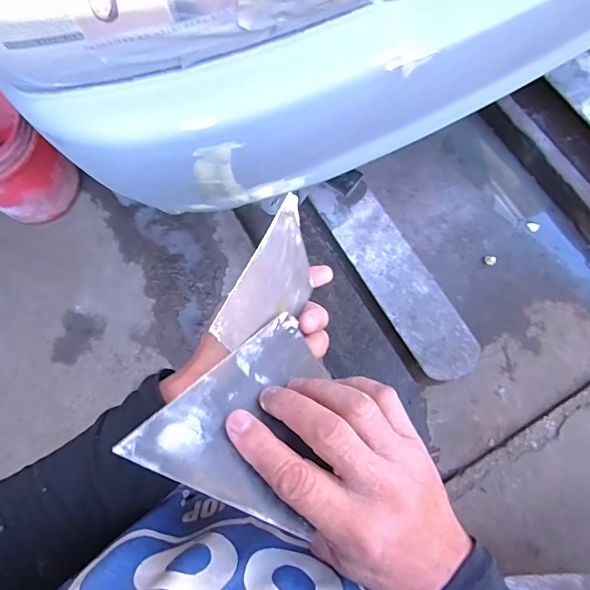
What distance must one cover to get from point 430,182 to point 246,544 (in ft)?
4.998

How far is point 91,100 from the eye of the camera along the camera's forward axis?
43.3cm

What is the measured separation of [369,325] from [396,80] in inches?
39.07

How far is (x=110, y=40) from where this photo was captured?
1.219 feet

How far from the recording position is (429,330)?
0.919 m

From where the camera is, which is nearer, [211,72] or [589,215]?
[211,72]

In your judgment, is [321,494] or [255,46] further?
[255,46]

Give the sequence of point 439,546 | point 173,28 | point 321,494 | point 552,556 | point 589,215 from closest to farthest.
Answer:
1. point 321,494
2. point 439,546
3. point 173,28
4. point 552,556
5. point 589,215

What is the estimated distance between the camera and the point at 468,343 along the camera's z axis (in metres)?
0.898

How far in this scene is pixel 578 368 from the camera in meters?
1.339

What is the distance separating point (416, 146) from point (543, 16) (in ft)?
4.012

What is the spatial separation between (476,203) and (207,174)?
129.4 centimetres

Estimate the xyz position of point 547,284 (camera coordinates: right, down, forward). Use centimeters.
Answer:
(83.0, -3.6, 143.7)

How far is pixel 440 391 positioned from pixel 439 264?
1.408 ft

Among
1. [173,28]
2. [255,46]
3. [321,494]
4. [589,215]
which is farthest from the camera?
[589,215]

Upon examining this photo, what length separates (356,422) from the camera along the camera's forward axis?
0.755ft

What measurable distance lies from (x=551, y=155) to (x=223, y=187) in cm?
136.0

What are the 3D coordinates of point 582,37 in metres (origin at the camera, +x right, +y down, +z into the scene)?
(0.419, -0.375, 0.637)

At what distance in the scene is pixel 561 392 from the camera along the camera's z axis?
131.4 cm

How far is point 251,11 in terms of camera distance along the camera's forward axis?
0.378 m

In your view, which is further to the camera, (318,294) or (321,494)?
(318,294)

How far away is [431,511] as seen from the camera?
0.788 feet

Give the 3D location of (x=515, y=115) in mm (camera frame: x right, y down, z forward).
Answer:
(803, -653, 1594)
